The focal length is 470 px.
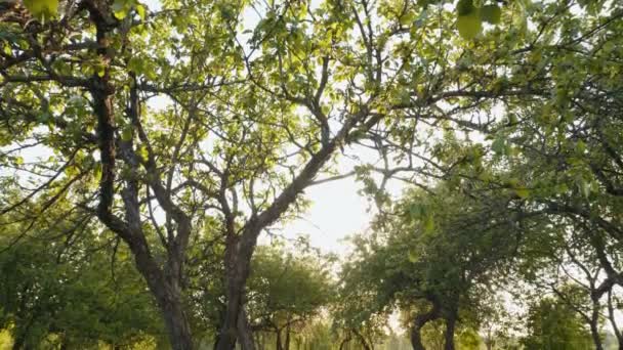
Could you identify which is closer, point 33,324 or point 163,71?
point 163,71

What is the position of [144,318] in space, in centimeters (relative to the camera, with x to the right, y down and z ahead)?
(-1008, 872, 2836)

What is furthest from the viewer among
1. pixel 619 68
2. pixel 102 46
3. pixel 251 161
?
pixel 251 161

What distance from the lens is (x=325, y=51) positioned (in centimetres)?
718

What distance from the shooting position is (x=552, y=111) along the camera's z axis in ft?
20.9

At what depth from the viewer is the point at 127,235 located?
7.57 metres

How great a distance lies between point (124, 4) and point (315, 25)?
18.4ft

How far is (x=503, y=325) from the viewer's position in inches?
1219

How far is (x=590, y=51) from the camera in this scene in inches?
251

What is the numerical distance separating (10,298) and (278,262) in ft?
59.9

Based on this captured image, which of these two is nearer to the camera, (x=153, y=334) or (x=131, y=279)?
(x=131, y=279)

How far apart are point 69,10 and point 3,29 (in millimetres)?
935

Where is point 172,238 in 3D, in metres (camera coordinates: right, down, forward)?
(-2.51, 1.16, 8.47)

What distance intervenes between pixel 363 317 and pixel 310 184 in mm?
21206

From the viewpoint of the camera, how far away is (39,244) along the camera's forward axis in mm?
15289

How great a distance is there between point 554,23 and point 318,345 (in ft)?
130

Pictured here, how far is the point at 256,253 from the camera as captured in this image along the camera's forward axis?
3719cm

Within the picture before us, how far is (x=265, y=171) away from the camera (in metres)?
9.67

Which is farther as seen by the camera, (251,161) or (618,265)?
(618,265)

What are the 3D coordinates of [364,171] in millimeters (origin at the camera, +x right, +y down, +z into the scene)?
(551, -37, 4891)

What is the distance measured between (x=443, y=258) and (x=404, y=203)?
2002 cm

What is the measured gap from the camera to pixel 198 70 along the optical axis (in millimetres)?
7434

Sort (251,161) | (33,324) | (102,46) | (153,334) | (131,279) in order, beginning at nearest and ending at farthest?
(102,46) → (251,161) → (131,279) → (33,324) → (153,334)
